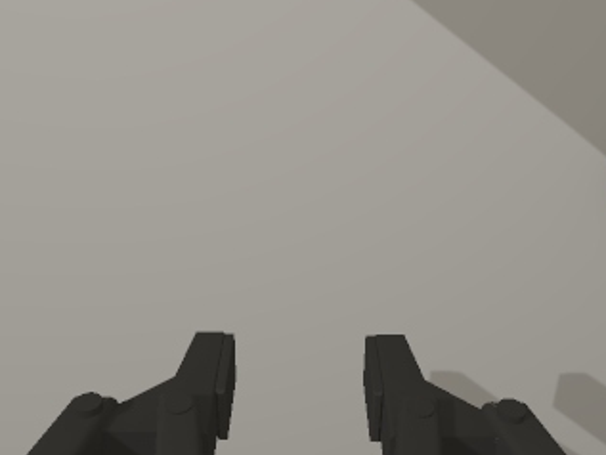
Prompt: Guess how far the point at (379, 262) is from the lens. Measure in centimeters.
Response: Looks like 19 centimeters.

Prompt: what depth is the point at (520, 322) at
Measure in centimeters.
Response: The point at (520, 322) sits about 20 centimeters away.

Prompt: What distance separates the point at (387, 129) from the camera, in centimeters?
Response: The camera is 17 centimeters from the point at (387, 129).

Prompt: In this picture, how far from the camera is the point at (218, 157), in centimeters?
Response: It's 17 centimeters away.

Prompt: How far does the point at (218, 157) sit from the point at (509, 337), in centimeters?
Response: 10 centimeters

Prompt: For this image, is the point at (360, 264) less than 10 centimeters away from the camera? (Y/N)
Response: N

